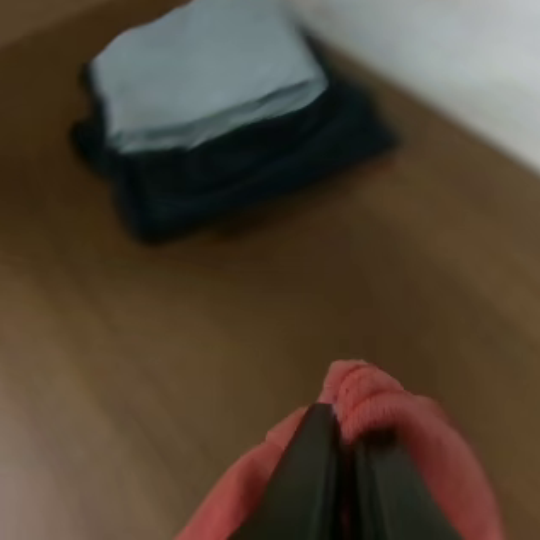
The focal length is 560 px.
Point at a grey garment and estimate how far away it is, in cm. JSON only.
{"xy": [210, 70], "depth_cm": 52.9}
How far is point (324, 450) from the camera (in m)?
0.075
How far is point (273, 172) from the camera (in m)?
0.498
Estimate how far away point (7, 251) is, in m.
0.495
